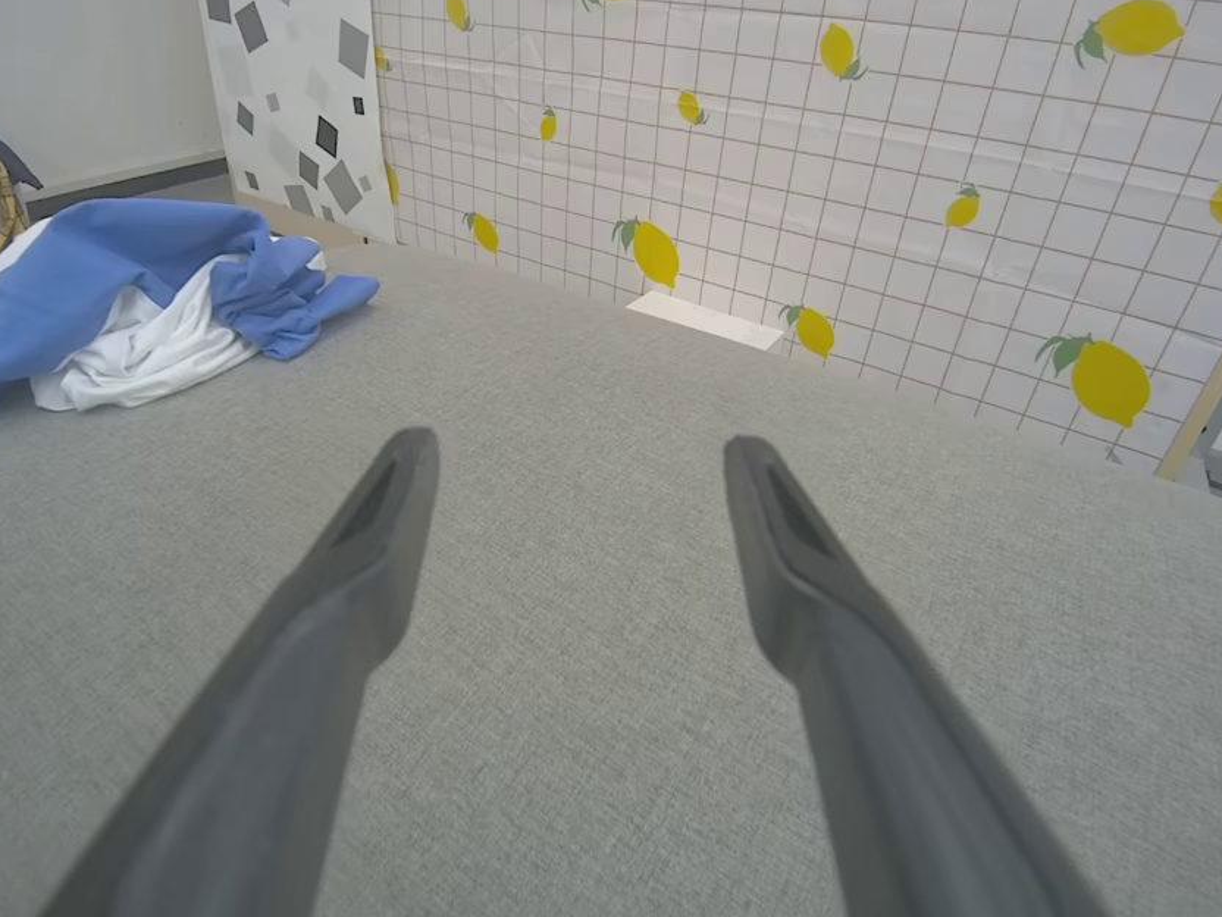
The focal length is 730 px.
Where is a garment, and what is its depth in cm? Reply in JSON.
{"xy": [144, 290], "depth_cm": 42.1}
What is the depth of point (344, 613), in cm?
8.3
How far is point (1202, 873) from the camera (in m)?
0.211
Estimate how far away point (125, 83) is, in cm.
177.3
